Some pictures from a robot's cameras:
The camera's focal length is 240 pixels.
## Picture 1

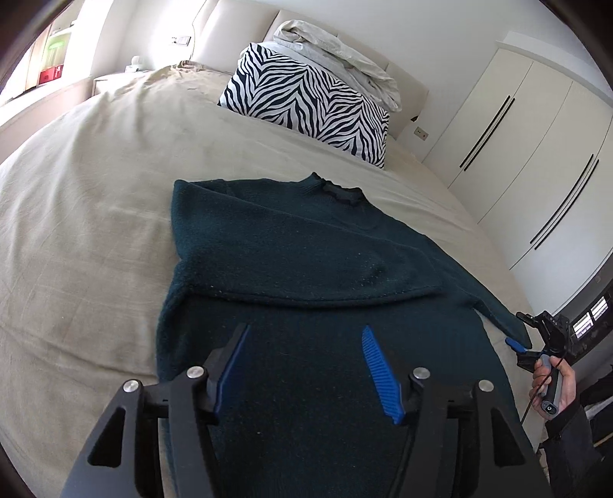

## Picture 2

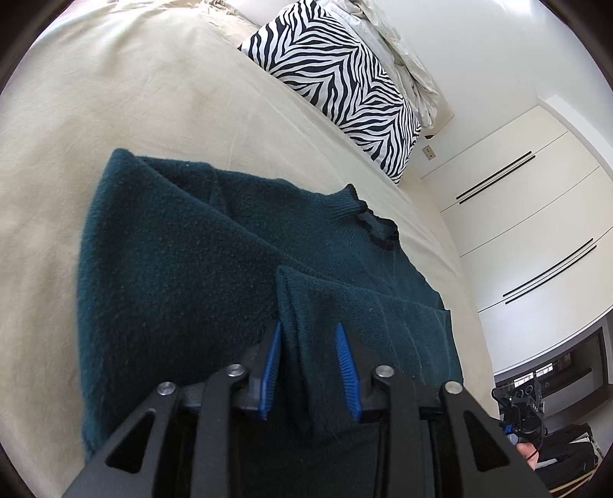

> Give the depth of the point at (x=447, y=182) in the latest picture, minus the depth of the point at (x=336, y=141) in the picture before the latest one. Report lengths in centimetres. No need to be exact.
121 centimeters
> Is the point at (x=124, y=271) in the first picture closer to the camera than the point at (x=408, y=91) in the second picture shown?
yes
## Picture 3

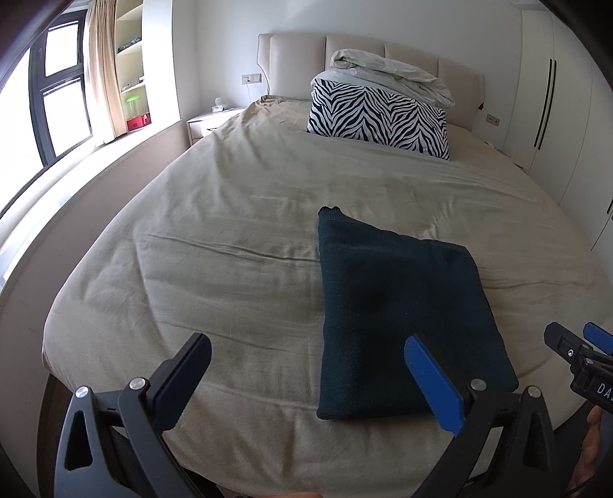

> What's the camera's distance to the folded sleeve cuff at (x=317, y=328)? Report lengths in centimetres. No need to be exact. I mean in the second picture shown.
about 14 centimeters
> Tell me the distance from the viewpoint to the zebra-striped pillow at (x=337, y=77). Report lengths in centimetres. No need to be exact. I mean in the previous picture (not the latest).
about 44 centimeters
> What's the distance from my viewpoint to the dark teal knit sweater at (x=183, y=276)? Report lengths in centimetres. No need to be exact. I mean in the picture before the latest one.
about 10 centimeters
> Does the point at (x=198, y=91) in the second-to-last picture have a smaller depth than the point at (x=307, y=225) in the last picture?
yes
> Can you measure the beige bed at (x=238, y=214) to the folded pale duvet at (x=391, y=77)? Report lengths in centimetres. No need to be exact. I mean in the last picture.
about 103 centimeters
